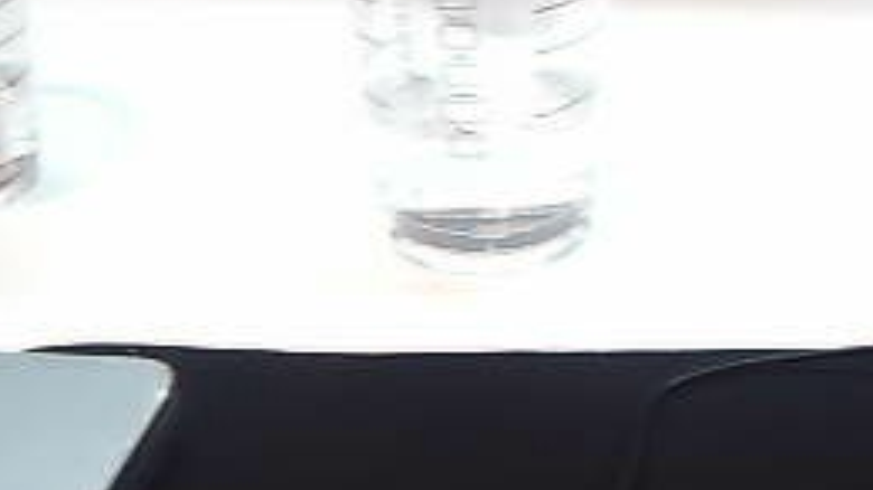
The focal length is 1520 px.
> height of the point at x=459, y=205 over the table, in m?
Approx. 0.025 m.
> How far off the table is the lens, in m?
Approx. 0.231 m.
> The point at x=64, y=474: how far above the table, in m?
Approx. 0.026 m.
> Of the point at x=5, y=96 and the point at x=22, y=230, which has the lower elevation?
The point at x=22, y=230.
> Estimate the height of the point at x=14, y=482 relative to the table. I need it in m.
Approx. 0.026 m.
